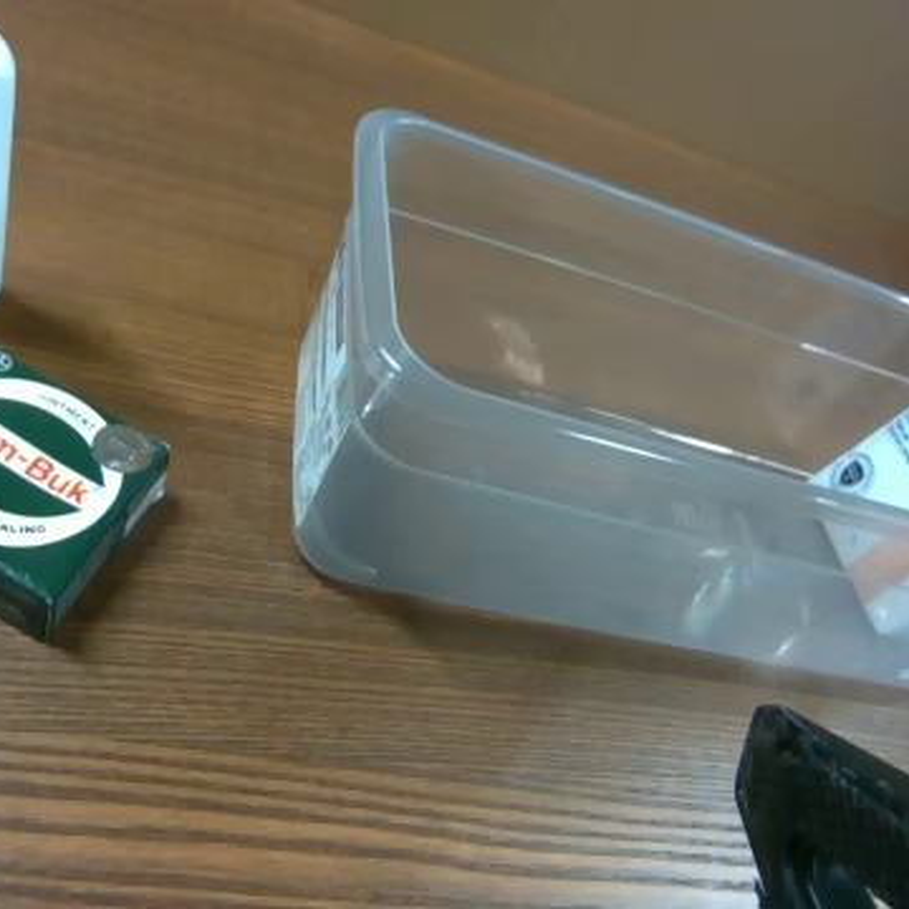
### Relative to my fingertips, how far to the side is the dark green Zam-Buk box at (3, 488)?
left by 3.6 in

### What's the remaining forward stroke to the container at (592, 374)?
approx. 10.6 in

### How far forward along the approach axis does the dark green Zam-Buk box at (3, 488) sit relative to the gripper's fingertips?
approx. 4.7 in

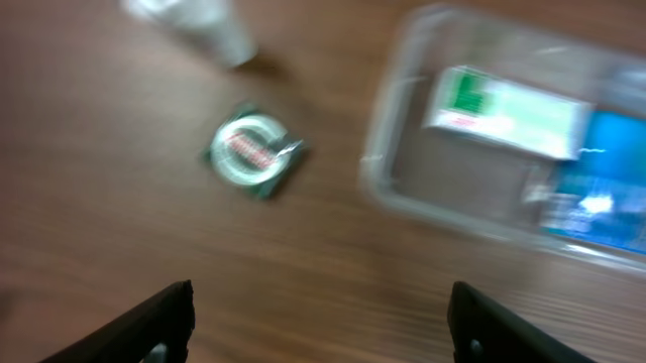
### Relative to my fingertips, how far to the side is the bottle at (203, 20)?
left by 3.0 in

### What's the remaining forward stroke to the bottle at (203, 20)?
approx. 6.2 in

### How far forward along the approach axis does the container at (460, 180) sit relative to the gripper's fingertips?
approx. 8.1 in

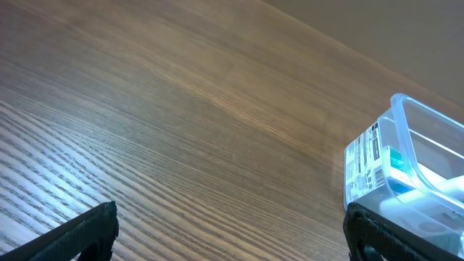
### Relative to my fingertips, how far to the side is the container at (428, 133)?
right by 9.2 in

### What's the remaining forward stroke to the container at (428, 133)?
approx. 7.0 in

